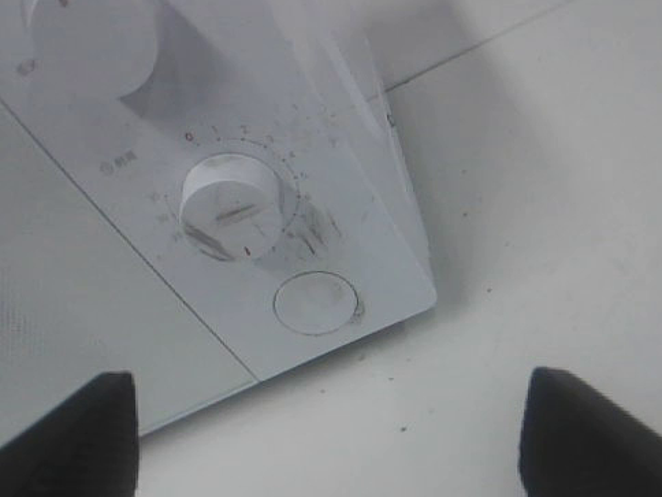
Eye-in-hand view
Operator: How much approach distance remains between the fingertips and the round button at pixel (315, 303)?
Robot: 6.3 in along the approach axis.
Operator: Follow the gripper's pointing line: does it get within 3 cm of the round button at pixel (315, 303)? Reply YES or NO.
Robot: NO
